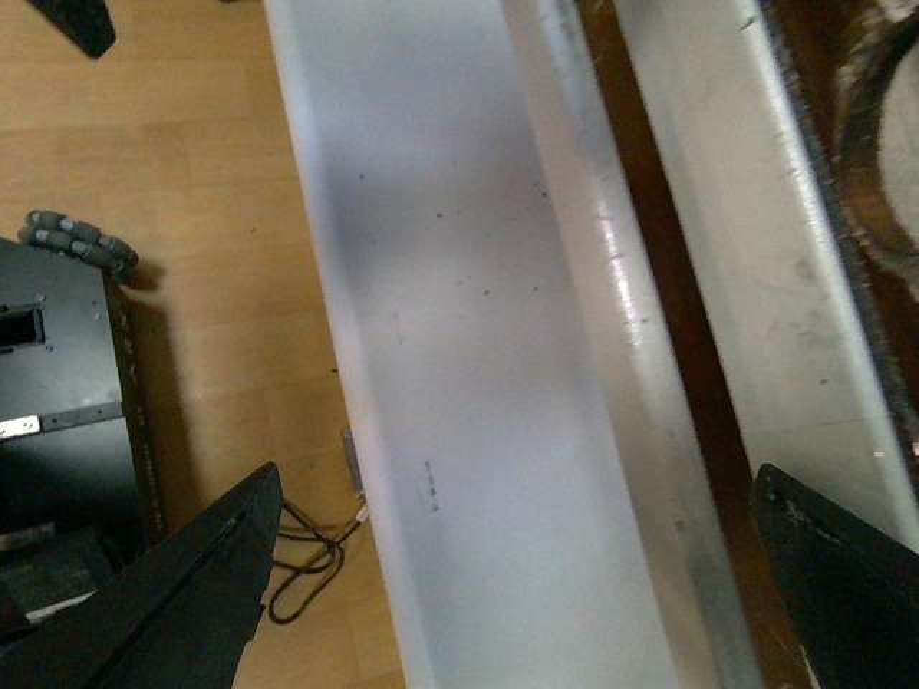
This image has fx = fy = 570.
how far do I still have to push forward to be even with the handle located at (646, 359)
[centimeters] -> 2.4 cm
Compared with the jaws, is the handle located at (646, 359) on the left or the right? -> right
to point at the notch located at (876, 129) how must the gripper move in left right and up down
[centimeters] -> right by 5.6 cm, up by 5.6 cm
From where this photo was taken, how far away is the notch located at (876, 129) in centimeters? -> 8.7 cm
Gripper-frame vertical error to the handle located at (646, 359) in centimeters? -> up by 1.0 cm
